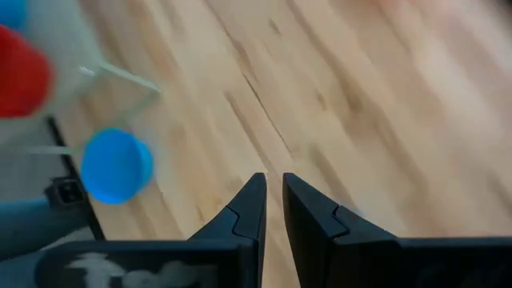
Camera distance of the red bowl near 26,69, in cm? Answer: 30.4
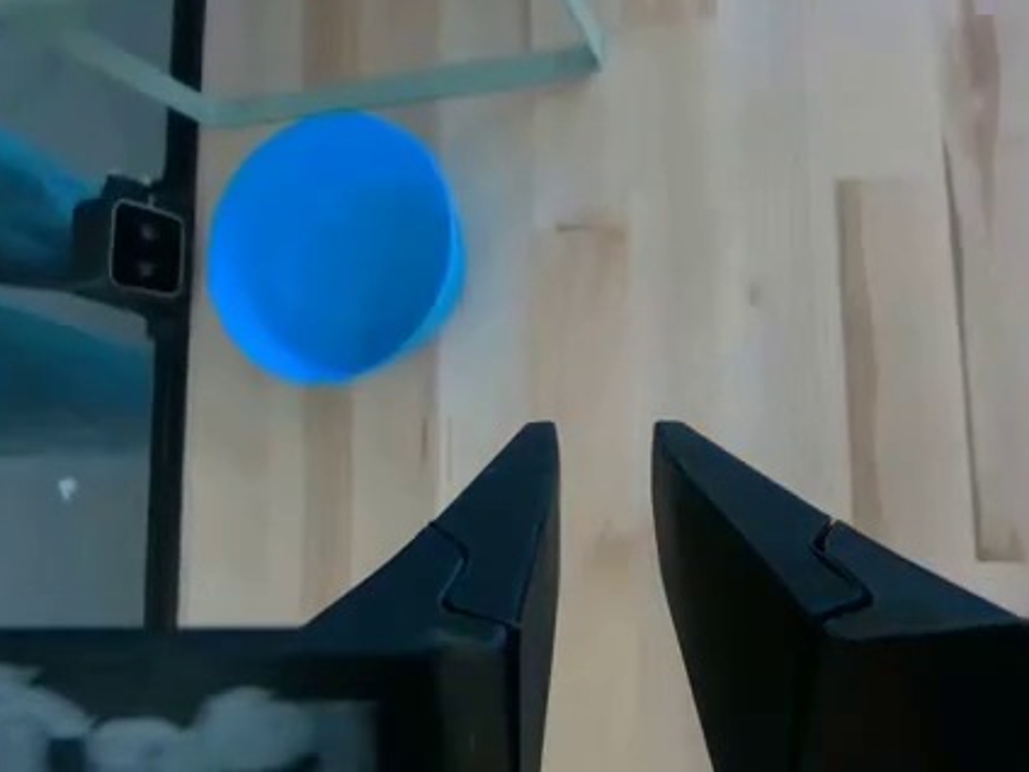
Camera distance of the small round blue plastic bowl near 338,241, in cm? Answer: 38.1
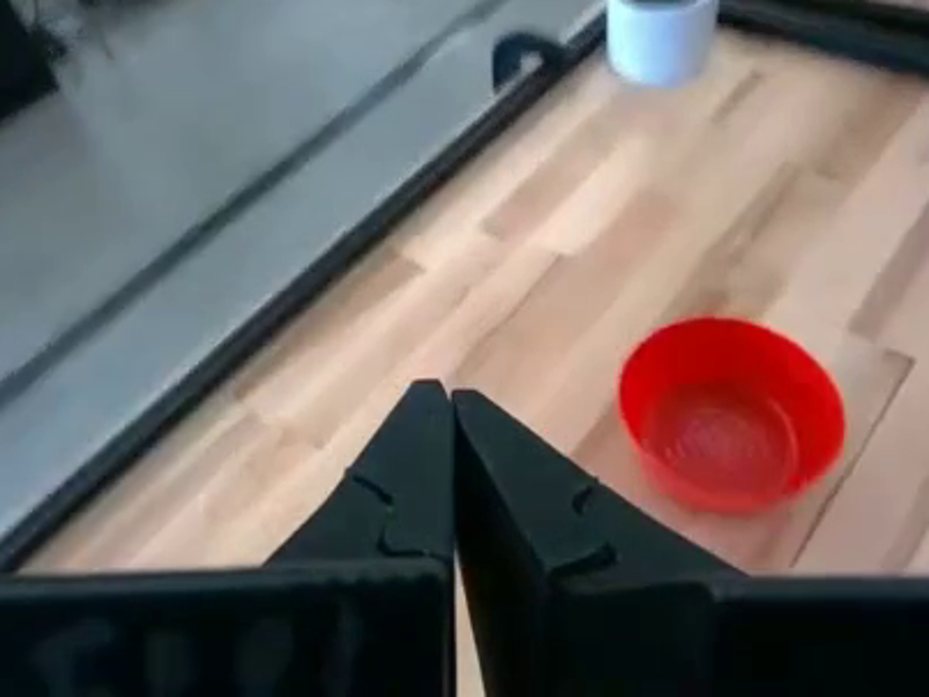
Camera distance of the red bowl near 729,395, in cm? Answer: 46.9
